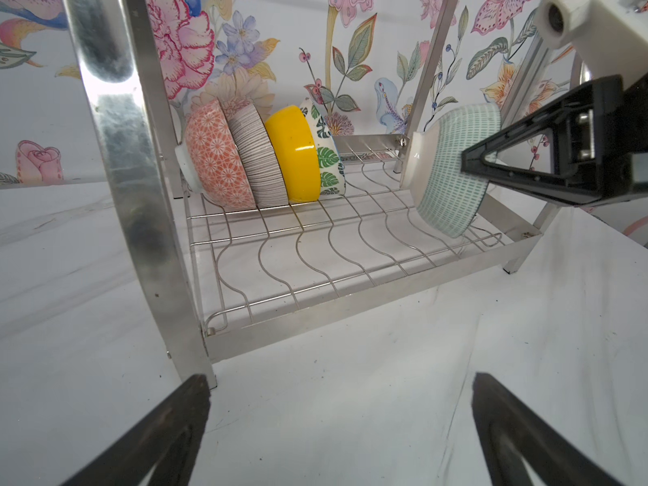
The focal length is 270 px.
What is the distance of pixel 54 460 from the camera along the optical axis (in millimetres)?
182

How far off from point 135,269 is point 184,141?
0.184 metres

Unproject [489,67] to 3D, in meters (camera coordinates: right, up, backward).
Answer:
(0.372, 0.370, -0.579)

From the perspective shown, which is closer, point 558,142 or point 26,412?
point 558,142

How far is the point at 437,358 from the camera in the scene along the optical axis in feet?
0.824

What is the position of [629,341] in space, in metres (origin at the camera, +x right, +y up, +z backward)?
(0.345, -0.104, -0.285)

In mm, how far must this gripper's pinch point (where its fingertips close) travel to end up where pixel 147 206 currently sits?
112

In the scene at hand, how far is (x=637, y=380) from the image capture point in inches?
9.92

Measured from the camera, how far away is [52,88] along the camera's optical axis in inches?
14.27

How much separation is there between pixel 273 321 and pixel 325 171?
0.177 meters

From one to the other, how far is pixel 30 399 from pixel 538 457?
0.295 meters

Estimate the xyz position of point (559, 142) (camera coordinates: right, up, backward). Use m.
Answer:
(0.151, 0.060, -0.163)

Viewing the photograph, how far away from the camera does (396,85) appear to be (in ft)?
1.760

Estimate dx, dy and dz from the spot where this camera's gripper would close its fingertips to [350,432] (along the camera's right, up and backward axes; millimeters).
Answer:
(14, -83, -108)

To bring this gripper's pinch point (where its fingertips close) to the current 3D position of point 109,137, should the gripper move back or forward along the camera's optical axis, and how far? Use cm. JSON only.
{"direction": "forward", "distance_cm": 2.2}

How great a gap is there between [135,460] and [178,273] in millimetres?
91

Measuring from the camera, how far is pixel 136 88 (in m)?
0.119

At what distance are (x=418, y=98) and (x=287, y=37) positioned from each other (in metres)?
0.225

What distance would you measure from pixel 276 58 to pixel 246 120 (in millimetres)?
218

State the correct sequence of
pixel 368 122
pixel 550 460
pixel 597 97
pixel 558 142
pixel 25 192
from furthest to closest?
pixel 368 122 → pixel 25 192 → pixel 558 142 → pixel 597 97 → pixel 550 460

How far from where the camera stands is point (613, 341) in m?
0.283

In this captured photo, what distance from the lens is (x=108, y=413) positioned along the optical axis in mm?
202

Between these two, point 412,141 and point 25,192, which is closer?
point 412,141

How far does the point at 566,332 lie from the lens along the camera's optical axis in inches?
11.28

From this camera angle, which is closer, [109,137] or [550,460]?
[550,460]

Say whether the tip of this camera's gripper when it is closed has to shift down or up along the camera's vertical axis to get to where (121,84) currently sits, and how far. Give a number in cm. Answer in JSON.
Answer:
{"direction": "up", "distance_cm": 11.0}

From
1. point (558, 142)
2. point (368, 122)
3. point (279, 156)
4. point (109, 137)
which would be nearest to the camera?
point (109, 137)
